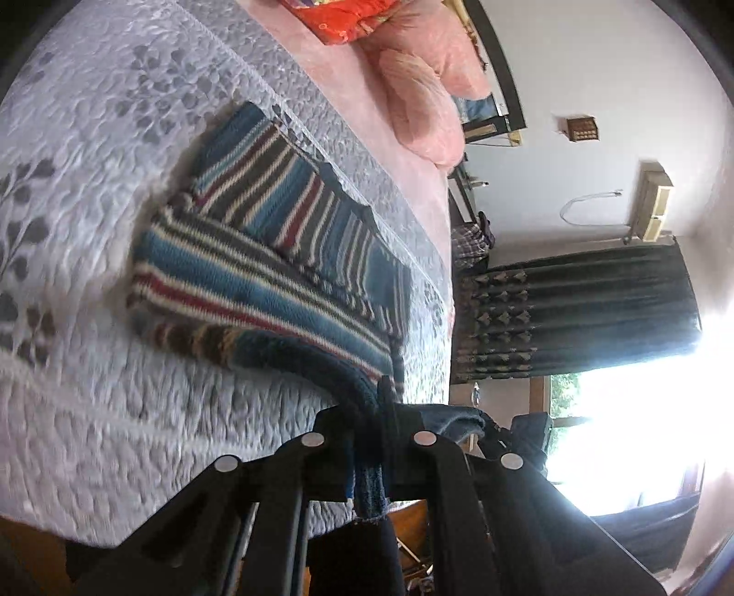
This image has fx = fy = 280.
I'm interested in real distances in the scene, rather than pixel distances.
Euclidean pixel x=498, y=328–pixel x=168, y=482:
265.2 cm
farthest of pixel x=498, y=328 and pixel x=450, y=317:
pixel x=498, y=328
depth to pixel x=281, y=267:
35.1 cm
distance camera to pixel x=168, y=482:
17.6 cm
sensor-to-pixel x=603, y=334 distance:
182.0 cm
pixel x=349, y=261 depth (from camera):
46.8 cm
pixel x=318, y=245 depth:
40.5 cm
